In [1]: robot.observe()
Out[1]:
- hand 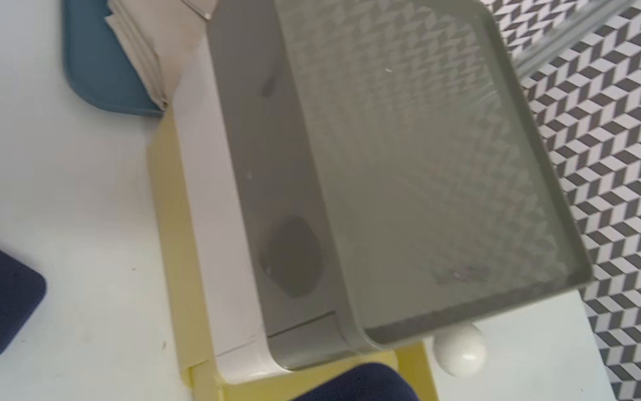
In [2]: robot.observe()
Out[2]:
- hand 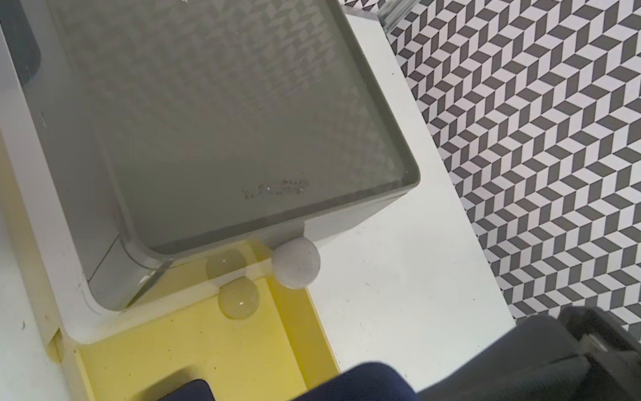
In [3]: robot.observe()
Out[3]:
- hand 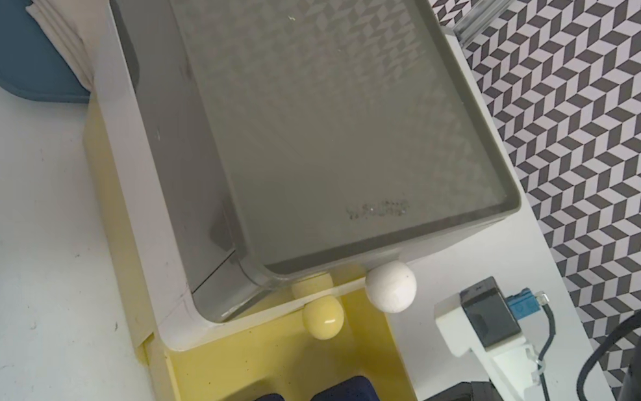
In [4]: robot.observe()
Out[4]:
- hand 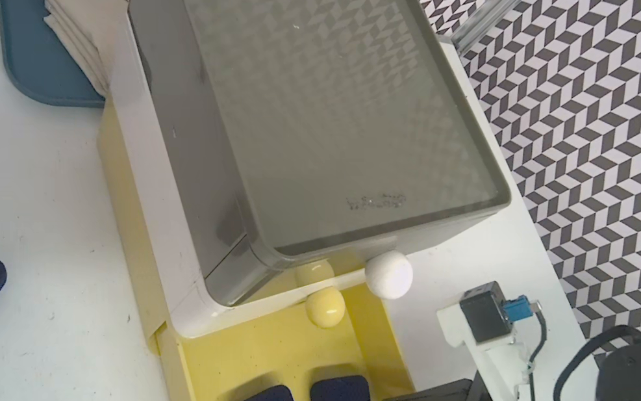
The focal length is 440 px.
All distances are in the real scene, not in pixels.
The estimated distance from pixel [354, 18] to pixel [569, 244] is 67.3 cm.
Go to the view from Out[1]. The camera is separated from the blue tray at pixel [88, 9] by 37.3 cm.
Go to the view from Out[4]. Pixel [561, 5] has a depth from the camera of 77.3 cm.
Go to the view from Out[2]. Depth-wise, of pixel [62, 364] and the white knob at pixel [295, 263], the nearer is the white knob at pixel [295, 263].
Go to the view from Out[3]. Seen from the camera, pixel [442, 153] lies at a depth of 27.4 cm.
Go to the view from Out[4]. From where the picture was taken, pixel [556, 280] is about 72.7 cm away.
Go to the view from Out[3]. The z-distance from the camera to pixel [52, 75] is 35.9 cm.
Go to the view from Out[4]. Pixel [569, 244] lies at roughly 79.8 cm from the camera.
